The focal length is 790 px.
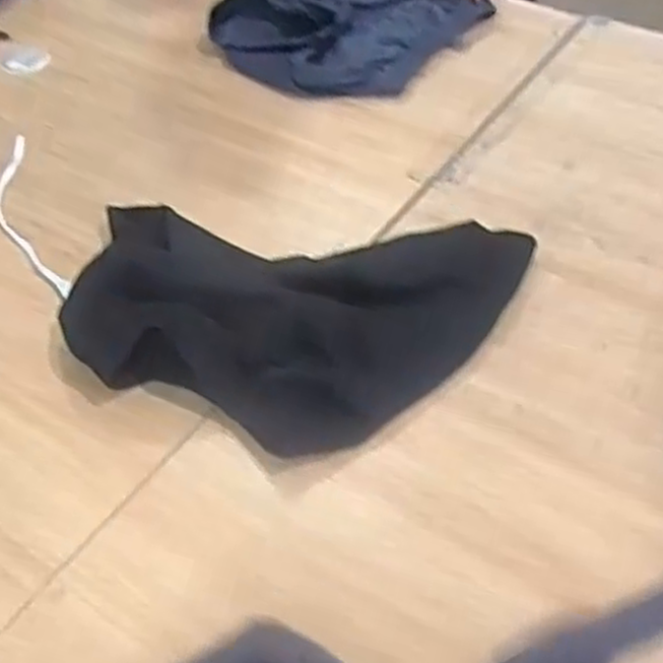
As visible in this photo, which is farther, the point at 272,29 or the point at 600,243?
the point at 272,29

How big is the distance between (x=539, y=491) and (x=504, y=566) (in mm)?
75

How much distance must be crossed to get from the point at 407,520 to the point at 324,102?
0.581 m

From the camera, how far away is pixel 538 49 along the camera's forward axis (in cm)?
107.0

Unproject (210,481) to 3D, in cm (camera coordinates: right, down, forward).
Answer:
(-9.8, 12.3, 63.4)

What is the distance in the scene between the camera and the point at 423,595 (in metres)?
0.559

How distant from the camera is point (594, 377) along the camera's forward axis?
69.8 centimetres

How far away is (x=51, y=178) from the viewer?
0.909 m

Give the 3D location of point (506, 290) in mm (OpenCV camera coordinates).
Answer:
(162, -36, 744)

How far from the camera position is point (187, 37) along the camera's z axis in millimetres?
1159

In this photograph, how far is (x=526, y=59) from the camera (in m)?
1.055

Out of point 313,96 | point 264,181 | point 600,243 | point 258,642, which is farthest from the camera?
point 313,96

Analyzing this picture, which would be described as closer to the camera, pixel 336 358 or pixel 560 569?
pixel 560 569

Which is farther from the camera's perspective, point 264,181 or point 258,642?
point 264,181

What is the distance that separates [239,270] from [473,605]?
360 mm

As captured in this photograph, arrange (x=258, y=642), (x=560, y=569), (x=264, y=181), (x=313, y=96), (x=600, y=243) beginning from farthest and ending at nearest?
(x=313, y=96) > (x=264, y=181) > (x=600, y=243) > (x=560, y=569) > (x=258, y=642)

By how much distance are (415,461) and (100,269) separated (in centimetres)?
33.5

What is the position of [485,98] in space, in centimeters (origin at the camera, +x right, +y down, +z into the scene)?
(18.9, -28.3, 100.3)

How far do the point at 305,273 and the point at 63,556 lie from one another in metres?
0.325

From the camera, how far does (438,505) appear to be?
0.616m

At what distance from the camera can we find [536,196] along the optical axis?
2.845 ft

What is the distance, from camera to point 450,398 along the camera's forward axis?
2.234 feet

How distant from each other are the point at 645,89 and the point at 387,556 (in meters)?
0.718
